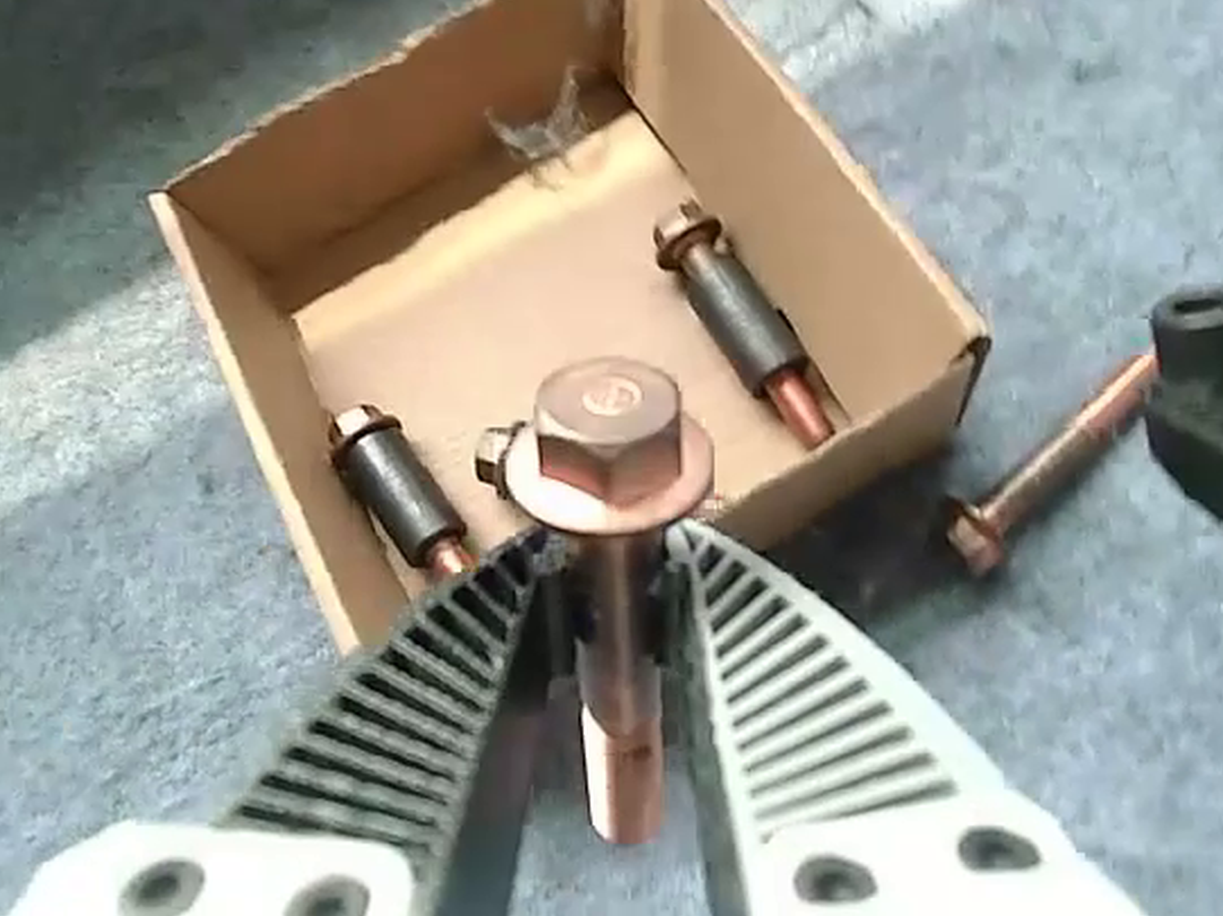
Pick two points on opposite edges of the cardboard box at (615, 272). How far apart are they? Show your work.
Actual size ~ 15.0 cm
Opposite edges: (268, 478), (838, 141)
Size in the image = sqrt((838 - 268)**2 + (478 - 141)**2) = 662 px
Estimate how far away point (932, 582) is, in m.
0.25
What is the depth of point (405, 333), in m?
0.29
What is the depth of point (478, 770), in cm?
9.2
